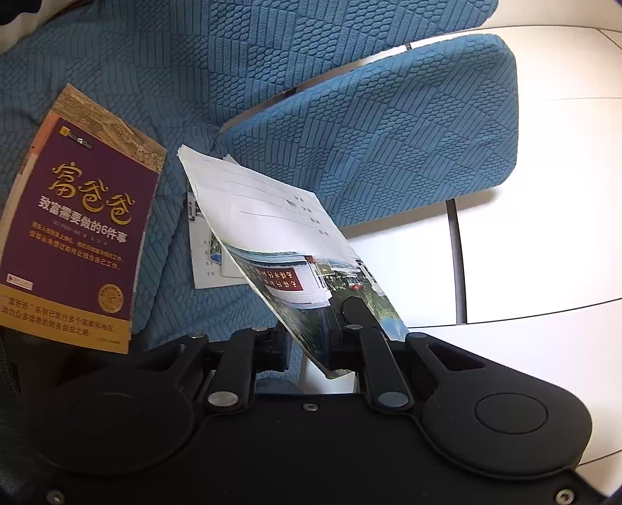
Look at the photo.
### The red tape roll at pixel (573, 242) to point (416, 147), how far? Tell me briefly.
The camera can't see the red tape roll from here.

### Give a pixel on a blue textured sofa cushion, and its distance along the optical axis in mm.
(388, 136), 453 millimetres

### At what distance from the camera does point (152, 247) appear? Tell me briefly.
From the lens, point (152, 247) is about 334 millimetres away.

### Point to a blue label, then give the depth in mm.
I don't see any blue label in this image.

